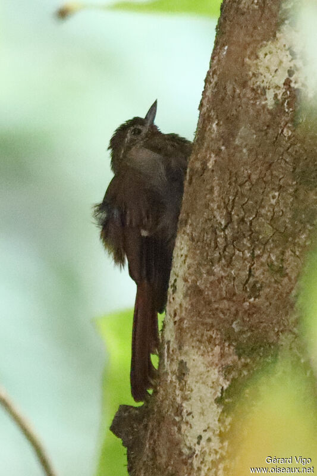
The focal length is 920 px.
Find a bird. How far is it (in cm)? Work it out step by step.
Position in the image: (144, 226)
Edge pixels: (141, 400), (153, 102)
Size in the image = √((153 - 141)² + (400 - 102)²) = 298 px
True size ≈ 15.5 cm
Distance from the camera = focal length × true size / size in the image = 920 × 15.5 / 298 = 47.9 cm
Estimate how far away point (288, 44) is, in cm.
36.1
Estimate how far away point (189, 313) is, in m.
0.38
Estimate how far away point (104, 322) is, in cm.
47.7
